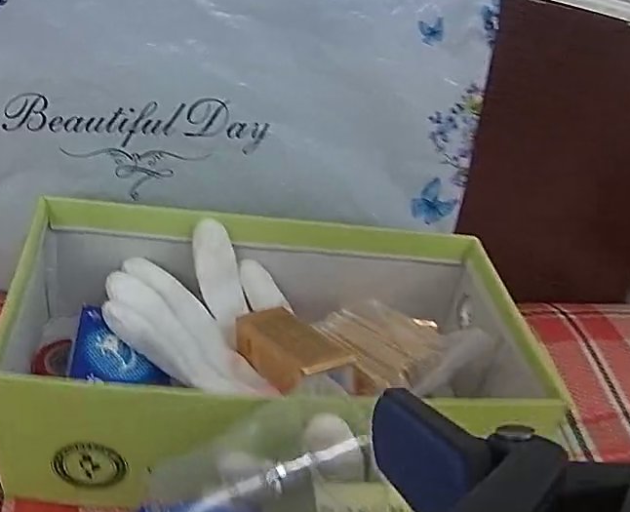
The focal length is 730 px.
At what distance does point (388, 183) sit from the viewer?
50.9cm

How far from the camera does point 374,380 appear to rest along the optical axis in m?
0.357

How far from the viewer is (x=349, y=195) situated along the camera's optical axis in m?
0.505

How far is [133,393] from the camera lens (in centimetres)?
29.0

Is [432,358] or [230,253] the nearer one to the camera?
[432,358]

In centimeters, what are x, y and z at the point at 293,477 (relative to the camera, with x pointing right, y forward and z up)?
(-0.7, 30.2, -9.5)

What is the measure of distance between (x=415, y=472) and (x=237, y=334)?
0.288m

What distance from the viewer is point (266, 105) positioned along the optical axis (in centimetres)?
45.9

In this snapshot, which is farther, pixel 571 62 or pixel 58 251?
pixel 571 62

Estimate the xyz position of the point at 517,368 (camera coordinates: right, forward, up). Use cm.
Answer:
(11.3, 38.6, -6.1)

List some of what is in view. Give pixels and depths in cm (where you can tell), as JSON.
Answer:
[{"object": "green box", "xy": [90, 441], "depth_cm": 30.4}, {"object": "clear packet", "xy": [248, 463]}, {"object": "gold carton", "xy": [289, 341], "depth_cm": 37.7}, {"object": "white glove", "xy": [176, 309], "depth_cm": 41.0}]

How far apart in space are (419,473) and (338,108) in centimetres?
37.3

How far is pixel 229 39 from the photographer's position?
0.432 meters

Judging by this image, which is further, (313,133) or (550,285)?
(550,285)

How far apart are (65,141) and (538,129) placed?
0.338 metres

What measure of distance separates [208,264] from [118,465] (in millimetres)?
142

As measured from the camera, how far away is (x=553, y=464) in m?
0.092

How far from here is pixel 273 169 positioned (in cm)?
48.1
